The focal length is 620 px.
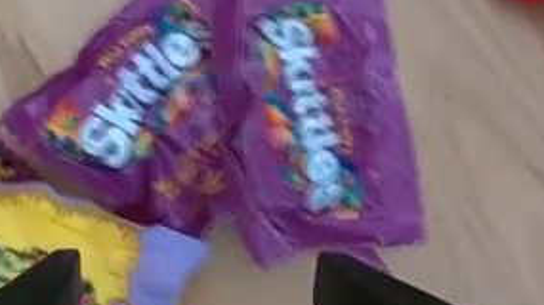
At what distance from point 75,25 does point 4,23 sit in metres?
0.02

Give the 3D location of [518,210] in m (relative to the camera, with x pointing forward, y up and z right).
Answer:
(0.208, -0.018, 0.073)

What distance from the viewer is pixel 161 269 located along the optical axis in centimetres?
17.0

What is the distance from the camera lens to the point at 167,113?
0.17 meters

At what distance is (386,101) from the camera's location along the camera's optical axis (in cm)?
19.7

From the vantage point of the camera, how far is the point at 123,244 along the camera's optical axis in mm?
165

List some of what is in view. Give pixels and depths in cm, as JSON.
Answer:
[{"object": "yellow packet", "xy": [0, 229], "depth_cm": 15.5}]

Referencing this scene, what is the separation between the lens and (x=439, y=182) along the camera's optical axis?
203 millimetres

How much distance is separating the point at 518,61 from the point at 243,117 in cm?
9.3

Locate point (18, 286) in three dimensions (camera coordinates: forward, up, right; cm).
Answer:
(8.0, -1.9, -3.5)

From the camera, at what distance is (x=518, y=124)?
0.690 ft

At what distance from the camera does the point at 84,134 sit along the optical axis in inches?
6.34

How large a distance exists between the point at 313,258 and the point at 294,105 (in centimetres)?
4.7

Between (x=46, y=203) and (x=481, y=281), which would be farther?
(x=481, y=281)

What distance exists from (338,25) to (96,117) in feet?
0.26

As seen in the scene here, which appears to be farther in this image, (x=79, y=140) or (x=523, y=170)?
(x=523, y=170)

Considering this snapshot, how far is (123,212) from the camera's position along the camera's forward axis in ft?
0.55
